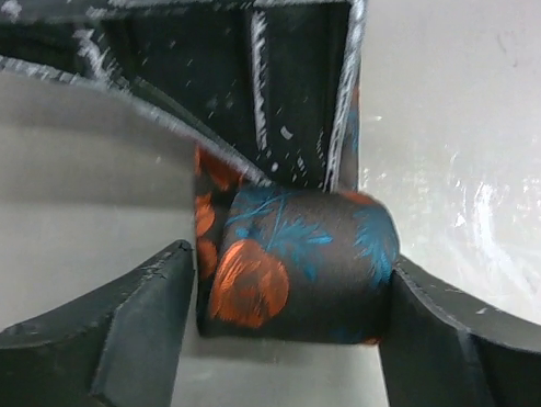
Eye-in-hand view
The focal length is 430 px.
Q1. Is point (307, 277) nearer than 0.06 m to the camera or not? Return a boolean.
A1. False

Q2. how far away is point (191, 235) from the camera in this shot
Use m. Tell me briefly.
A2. About 0.155 m from the camera.

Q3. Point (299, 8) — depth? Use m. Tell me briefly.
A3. I'd say 0.102 m.

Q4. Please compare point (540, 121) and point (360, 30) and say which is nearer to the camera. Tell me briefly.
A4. Point (360, 30), by the look of it.

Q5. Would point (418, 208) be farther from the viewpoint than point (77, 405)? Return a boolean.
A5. True

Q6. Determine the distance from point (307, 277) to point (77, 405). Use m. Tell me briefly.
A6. I'd say 0.065 m.

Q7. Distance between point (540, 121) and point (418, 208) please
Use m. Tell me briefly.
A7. Approximately 0.074 m.

